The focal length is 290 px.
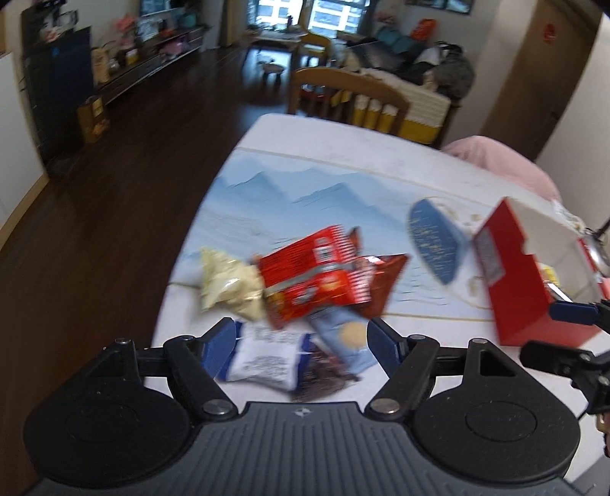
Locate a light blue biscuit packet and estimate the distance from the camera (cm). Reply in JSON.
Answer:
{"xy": [347, 340], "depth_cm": 27.8}

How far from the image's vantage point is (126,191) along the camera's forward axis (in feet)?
4.446

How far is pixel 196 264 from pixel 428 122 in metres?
2.081

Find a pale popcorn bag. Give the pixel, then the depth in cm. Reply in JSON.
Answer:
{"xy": [229, 282], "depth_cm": 26.0}

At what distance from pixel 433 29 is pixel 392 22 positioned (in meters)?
1.580

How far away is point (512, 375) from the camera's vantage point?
64mm

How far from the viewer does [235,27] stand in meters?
3.387

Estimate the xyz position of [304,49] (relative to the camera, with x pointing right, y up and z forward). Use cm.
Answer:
(2.7, 300.0, 341.0)

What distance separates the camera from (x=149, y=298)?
3.406 feet

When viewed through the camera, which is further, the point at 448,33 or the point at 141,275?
the point at 448,33

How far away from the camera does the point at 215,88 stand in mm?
2393

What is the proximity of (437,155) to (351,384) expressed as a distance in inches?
23.68

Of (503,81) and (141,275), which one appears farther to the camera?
(503,81)

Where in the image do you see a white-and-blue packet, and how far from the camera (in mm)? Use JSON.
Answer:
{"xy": [263, 359], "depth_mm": 251}

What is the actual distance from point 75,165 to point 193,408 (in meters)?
2.131

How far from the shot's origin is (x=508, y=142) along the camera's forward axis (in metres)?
1.918

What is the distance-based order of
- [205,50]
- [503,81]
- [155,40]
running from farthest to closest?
1. [205,50]
2. [155,40]
3. [503,81]

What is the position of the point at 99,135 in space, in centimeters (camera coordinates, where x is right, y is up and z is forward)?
(-151.2, 88.9, 159.9)

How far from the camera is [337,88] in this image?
0.902m

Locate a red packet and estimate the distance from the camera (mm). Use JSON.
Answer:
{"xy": [313, 275], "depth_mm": 279}

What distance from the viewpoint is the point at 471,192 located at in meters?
0.559
